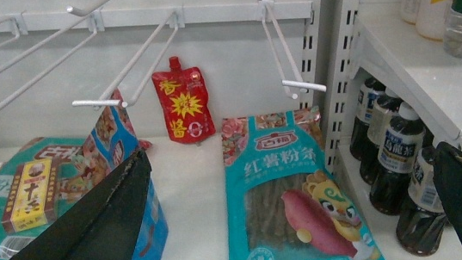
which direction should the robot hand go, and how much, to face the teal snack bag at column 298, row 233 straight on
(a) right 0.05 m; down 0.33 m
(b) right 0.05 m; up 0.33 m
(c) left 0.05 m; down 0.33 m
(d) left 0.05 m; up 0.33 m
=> a
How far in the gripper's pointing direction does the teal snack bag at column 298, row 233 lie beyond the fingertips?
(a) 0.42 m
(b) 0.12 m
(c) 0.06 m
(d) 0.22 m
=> d
